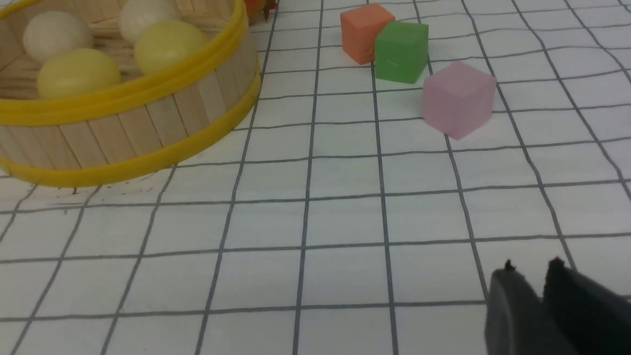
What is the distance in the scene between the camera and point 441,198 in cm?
29.6

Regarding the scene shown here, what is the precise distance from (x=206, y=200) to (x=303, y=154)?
72 mm

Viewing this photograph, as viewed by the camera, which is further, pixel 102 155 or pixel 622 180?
pixel 102 155

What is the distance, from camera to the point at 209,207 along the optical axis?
0.32 meters

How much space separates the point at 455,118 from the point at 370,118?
63mm

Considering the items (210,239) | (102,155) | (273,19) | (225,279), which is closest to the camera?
(225,279)

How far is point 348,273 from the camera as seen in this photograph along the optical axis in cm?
26.6

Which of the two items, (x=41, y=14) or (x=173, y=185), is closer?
(x=173, y=185)

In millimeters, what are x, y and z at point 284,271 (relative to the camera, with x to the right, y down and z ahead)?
(-17, 52, 273)

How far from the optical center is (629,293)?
23.2 centimetres

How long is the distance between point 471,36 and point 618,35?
11.6 cm

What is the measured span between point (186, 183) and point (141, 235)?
4.8 centimetres

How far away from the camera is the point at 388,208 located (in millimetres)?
296

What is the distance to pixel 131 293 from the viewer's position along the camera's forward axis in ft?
0.91

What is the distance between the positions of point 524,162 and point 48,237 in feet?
1.00

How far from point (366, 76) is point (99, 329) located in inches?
10.52

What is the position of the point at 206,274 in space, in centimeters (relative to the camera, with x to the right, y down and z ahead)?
(-6.1, 5.5, 28.0)

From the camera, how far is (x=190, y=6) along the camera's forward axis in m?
0.46

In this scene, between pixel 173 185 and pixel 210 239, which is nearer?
pixel 210 239

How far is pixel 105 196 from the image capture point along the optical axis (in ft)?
1.12

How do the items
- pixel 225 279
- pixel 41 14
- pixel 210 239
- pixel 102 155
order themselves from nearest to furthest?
pixel 225 279
pixel 210 239
pixel 102 155
pixel 41 14

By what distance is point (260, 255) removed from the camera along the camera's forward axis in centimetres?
28.5

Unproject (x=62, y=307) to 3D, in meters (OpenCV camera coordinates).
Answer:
(-0.139, 0.072, 0.278)
